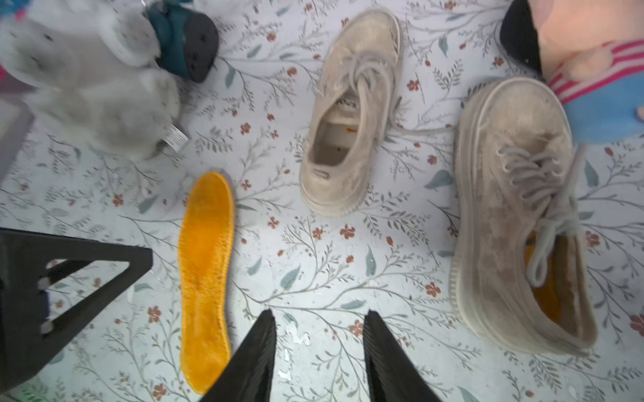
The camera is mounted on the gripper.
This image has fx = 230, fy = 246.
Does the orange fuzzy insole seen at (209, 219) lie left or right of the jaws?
left
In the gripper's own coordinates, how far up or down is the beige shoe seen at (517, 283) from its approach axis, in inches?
1.6 down
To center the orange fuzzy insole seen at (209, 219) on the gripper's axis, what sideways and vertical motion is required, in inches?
5.6 left, 2.5 down
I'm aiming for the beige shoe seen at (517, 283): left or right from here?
right
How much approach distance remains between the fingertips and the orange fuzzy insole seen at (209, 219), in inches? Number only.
7.1
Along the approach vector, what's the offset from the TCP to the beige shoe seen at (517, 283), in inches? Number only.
2.4
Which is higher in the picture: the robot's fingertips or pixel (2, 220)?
pixel (2, 220)
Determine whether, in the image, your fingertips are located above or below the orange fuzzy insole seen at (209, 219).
below
